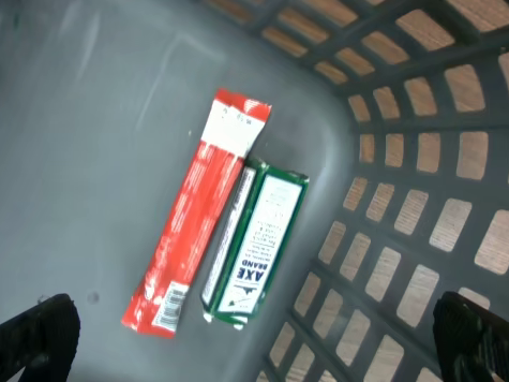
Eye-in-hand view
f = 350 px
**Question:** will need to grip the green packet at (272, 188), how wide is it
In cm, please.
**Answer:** It measures about 4 centimeters.

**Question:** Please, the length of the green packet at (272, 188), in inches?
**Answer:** Somewhere around 4 inches.

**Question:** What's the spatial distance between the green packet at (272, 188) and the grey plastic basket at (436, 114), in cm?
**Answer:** approx 9 centimeters

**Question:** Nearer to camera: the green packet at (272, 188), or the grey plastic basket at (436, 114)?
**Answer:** The grey plastic basket is closer to the camera.

